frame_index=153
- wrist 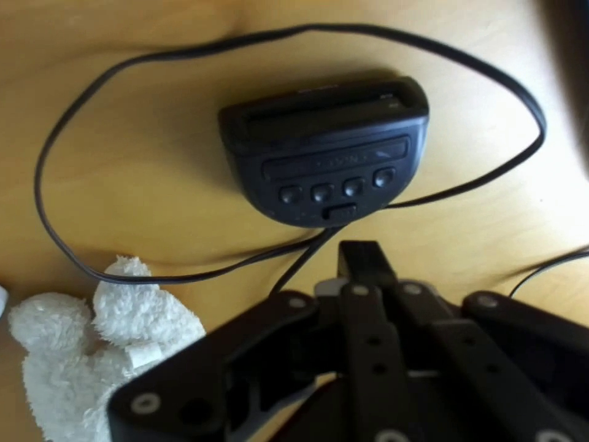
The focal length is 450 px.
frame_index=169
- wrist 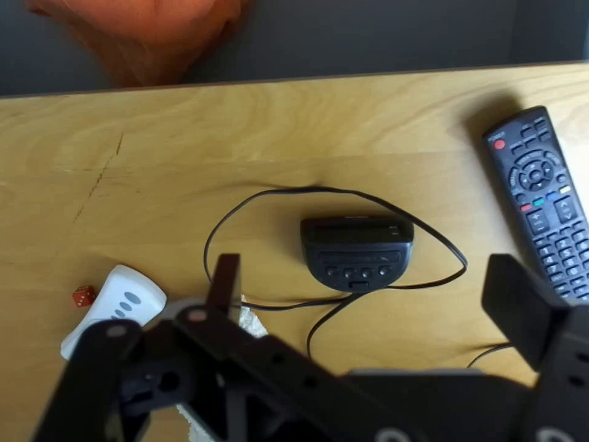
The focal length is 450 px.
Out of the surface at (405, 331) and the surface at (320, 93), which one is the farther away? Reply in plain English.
Looking at the surface at (405, 331) and the surface at (320, 93), the one further back is the surface at (405, 331).
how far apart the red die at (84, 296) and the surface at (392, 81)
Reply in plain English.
The actual distance between the red die at (84, 296) and the surface at (392, 81) is close to 34.9cm.
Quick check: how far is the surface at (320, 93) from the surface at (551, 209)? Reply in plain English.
A string stretched from the surface at (320, 93) to the surface at (551, 209) would measure 21.3cm.
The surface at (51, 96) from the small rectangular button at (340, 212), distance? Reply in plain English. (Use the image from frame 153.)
The distance from the surface at (51, 96) to the small rectangular button at (340, 212) is 14.8cm.
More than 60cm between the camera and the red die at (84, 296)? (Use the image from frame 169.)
No.
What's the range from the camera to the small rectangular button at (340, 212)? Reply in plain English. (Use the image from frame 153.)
From the lens, the small rectangular button at (340, 212) is about 22.5cm away.
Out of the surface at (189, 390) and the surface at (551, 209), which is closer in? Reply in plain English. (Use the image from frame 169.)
Measured from the camera, the closer of the surface at (189, 390) and the surface at (551, 209) is the surface at (189, 390).
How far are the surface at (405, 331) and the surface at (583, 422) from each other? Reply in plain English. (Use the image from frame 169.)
As the crow flies, the surface at (405, 331) to the surface at (583, 422) is 40.4cm.
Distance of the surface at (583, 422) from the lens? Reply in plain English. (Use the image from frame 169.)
The surface at (583, 422) has a depth from the camera of 7.4cm.
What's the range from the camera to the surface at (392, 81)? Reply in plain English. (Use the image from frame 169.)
Relative to the camera, the surface at (392, 81) sits at a depth of 36.5cm.
